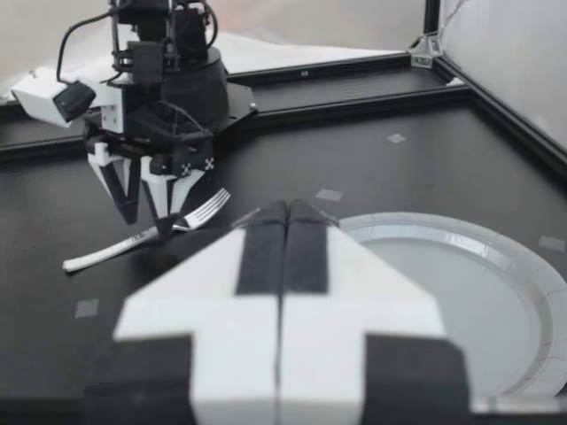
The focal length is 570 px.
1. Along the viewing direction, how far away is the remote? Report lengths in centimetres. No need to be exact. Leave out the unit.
no remote visible
2. Tell me the distance from the viewpoint to the fork. Report lengths in centimetres. No need to be exact. Leave out the unit.
60
